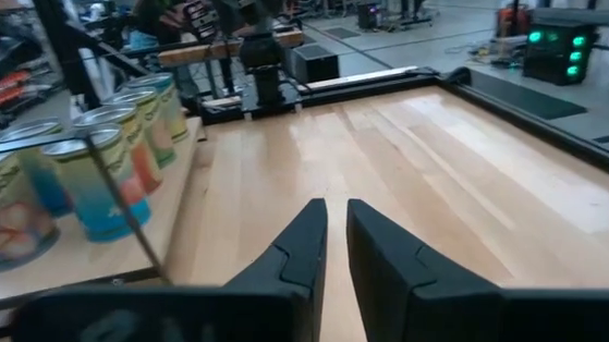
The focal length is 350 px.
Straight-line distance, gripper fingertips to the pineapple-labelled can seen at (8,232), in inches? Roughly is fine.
Around 14 inches to the pineapple-labelled can seen at (8,232).
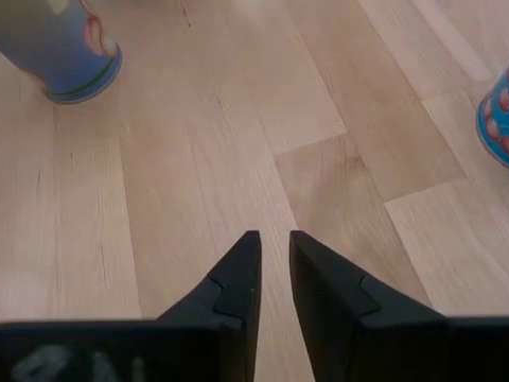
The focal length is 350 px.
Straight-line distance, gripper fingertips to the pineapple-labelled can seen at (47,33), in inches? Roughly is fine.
Around 8 inches to the pineapple-labelled can seen at (47,33).
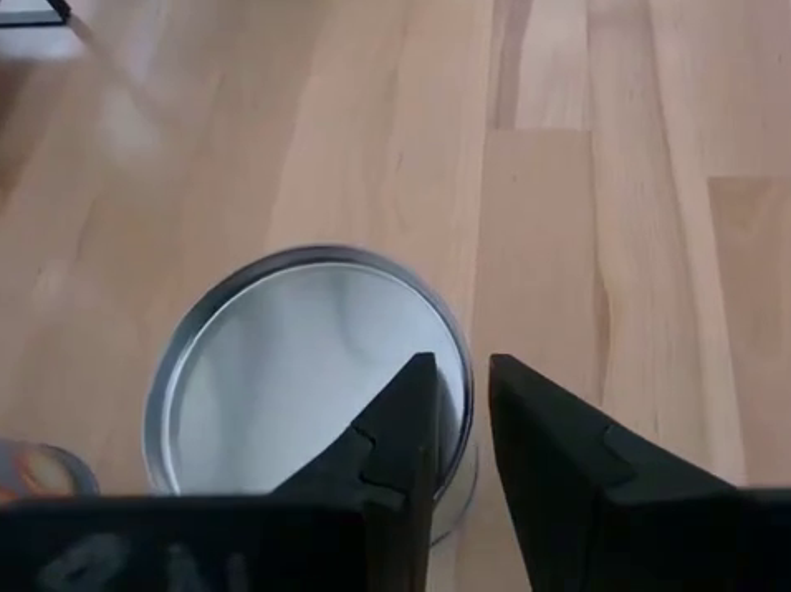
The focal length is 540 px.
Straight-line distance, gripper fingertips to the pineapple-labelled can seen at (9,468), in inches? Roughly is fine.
Around 6 inches to the pineapple-labelled can seen at (9,468).
